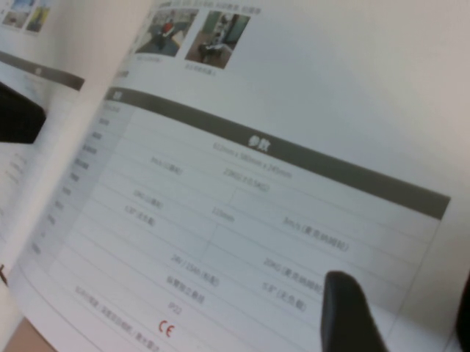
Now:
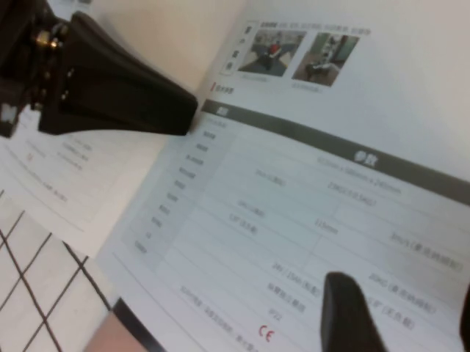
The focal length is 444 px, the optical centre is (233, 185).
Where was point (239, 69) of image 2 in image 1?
[135, 52]
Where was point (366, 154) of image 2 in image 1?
[260, 139]
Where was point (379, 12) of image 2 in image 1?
out of view
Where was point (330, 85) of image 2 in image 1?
[223, 67]
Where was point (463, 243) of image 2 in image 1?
[349, 222]
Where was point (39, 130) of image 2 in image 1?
out of view
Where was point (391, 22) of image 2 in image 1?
[279, 1]
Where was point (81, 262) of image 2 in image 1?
out of view
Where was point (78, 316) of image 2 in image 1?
out of view
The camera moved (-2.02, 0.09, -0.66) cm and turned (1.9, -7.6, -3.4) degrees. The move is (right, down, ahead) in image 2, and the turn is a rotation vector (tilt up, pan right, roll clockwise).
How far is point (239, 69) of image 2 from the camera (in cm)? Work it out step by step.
In image 1: (135, 52)
Lens distortion: small
With the camera's turn undone = (135, 52) rotated by (-1.9, 7.6, 3.4) degrees = (203, 67)
Shift in x = 203 - 239 = -36 px
Pixels from centre = 203 - 233 = -30 px
Depth = (focal length * move right - pixels from centre * move ahead) / shift = (444 * (-2.02) - (-30) * (-0.66)) / (-36) = (-896.88 - 19.8) / (-36) = -916.68 / (-36) = 25.5 cm
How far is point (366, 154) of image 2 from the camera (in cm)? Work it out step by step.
In image 1: (260, 139)
Lens distortion: small
With the camera's turn undone = (260, 139) rotated by (-1.9, 7.6, 3.4) degrees = (322, 157)
Shift in x = 322 - 366 = -44 px
Pixels from centre = 322 - 233 = 89 px
Depth = (focal length * move right - pixels from centre * move ahead) / shift = (444 * (-2.02) - 89 * (-0.66)) / (-44) = (-896.88 - (-58.74)) / (-44) = -838.14 / (-44) = 19.0 cm
